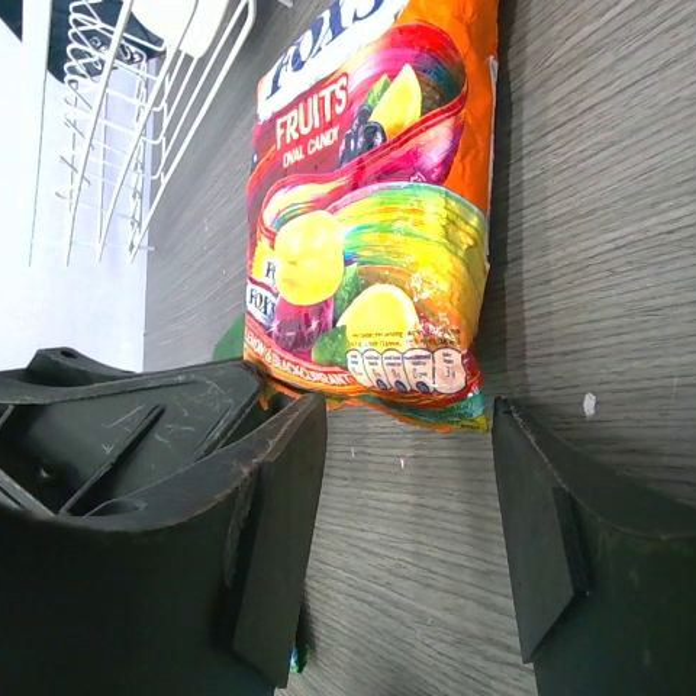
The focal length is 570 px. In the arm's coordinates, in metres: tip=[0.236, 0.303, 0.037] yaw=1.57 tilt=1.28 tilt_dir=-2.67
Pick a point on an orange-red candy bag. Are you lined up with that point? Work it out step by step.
Orange-red candy bag: pixel (371, 180)
Going straight down, the gripper lands at: (411, 415)
Gap right in the picture ≈ 0.002 m
Gap up in the picture ≈ 0.062 m
Picture right, in the arm's axes = (cos(yaw), sin(yaw)) = (cos(1.57), sin(1.57)) = (0.001, 1.000)
Picture up, in the arm's axes = (-sin(yaw), cos(yaw)) = (-1.000, 0.001)
Move = gap right × picture right + gap up × picture up = 0.002 × (0.001, 1.000) + 0.062 × (-1.000, 0.001) = (-0.062, 0.002) m
New position = tip + move = (0.236, 0.303) + (-0.062, 0.002) = (0.174, 0.305) m
Distance to move = √((-0.062)² + 0.002²) = 0.062 m
Lined up (within 0.02 m)? 0.062 ≥ 0.02, so no
